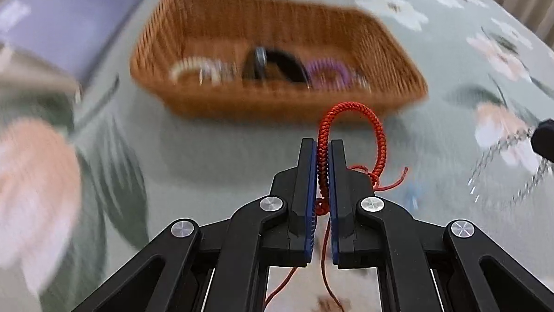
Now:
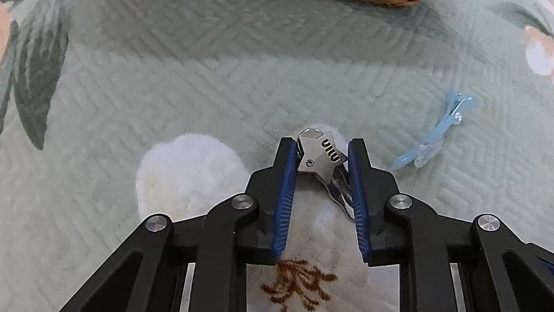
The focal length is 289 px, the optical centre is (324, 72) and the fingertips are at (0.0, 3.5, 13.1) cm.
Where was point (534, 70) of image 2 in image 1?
[482, 146]
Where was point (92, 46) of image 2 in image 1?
[164, 181]
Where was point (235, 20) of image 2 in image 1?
[263, 155]
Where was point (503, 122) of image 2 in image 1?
[452, 197]
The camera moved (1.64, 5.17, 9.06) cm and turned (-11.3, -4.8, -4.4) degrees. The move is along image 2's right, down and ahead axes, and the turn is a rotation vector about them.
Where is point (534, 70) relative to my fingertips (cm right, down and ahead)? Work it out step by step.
Same point in image 1: (482, 146)
Lens distortion: too large to triangulate
Depth by eye ~ 24.1 cm
Right of the camera ~ 21.8 cm
Down from the camera ~ -0.2 cm
From the fingertips = (right, down, depth) - fingertips = (21.8, -0.2, 24.1) - (0.0, 3.5, 13.1) = (21.8, -3.7, 11.0) cm
Between the fingers? no
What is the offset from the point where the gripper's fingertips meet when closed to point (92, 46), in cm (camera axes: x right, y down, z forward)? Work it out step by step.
Same point in image 1: (164, 181)
Lens distortion: too large to triangulate
Depth by eye ~ 12.3 cm
Right of the camera ~ -13.1 cm
Down from the camera ~ -1.4 cm
From the fingertips = (right, down, depth) - fingertips = (-13.1, -1.4, 12.3) - (0.0, 3.5, 13.1) = (-13.1, -4.9, -0.8) cm
Between the fingers? no
